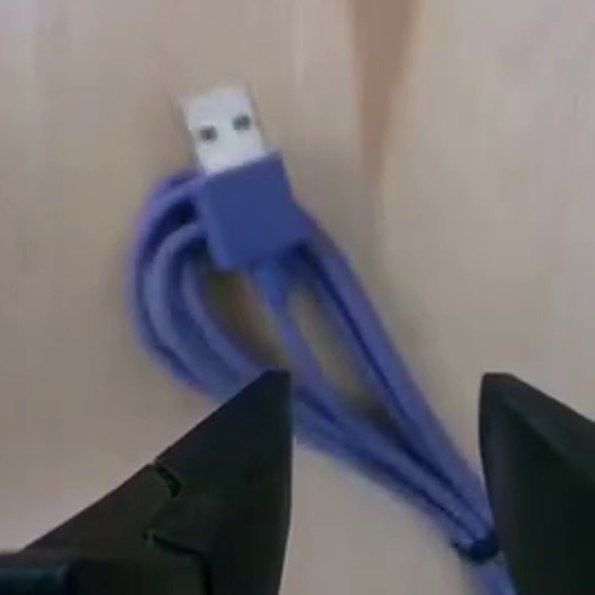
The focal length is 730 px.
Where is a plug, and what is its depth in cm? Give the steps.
Position in the image: (230, 158)
Edge pixels: (192, 139), (255, 116)
Apparent span = sqrt((255 - 192)**2 + (139 - 116)**2) = 67 px
Real span ~ 1.1 cm
Distance from the camera = focal length * real span / apparent span = 730 * 1.1 / 67 = 12.0 cm
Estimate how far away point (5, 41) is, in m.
0.114
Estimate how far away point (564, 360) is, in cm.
16.7
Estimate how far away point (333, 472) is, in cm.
14.5
